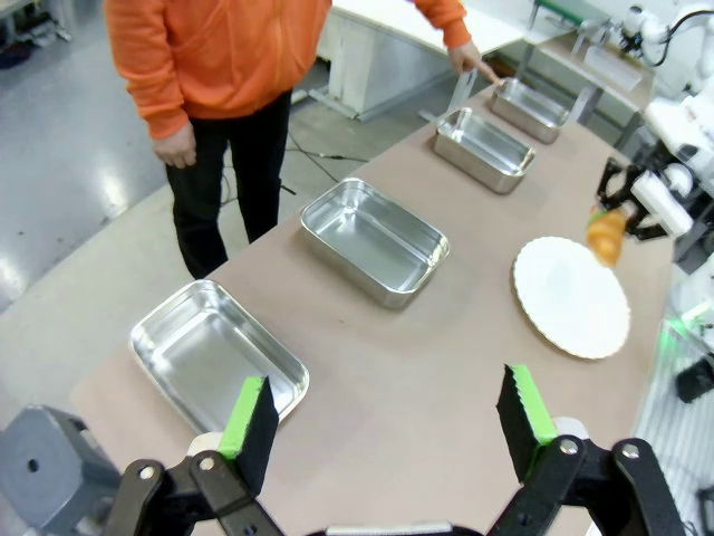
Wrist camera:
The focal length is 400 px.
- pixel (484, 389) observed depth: 479mm
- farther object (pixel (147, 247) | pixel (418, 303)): Pixel (147, 247)
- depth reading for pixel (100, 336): 1310mm
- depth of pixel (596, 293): 590mm
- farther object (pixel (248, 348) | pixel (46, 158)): Pixel (46, 158)
